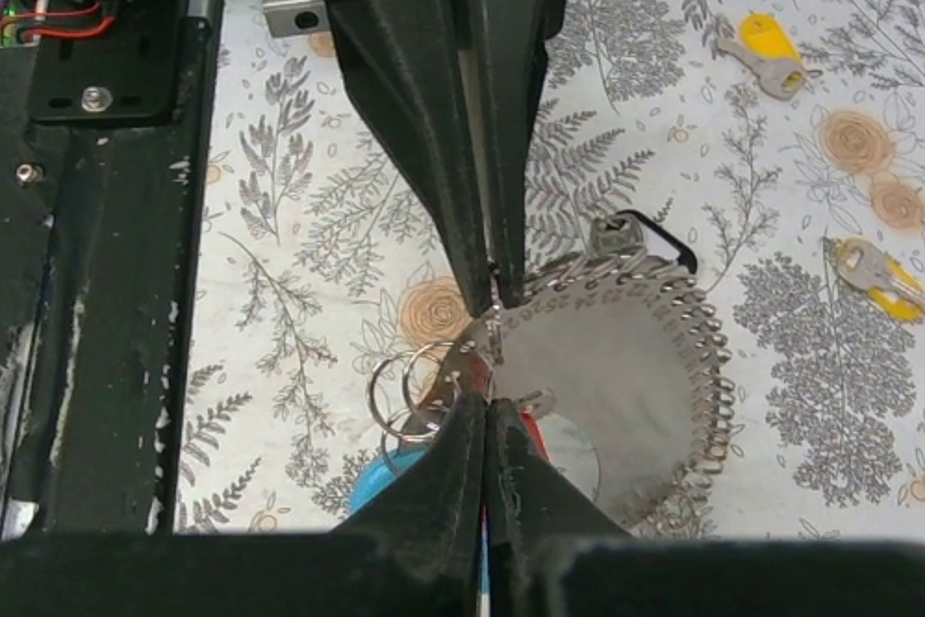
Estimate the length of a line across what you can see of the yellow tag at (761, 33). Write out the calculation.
True span: about 3.1 cm
Edge pixels: (746, 18), (784, 56)
Span in pixels = sqrt((784 - 746)^2 + (56 - 18)^2) = 54 px
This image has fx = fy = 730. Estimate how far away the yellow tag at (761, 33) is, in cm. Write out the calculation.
Depth = focal length * true span / span in pixels = 730 * 3.1 / 54 = 41.9 cm
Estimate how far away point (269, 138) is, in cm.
36.5
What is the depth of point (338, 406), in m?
0.32
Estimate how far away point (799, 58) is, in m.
0.40
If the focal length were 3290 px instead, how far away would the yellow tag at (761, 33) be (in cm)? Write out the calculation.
Depth = focal length * true span / span in pixels = 3290 * 3.1 / 54 = 188.9 cm
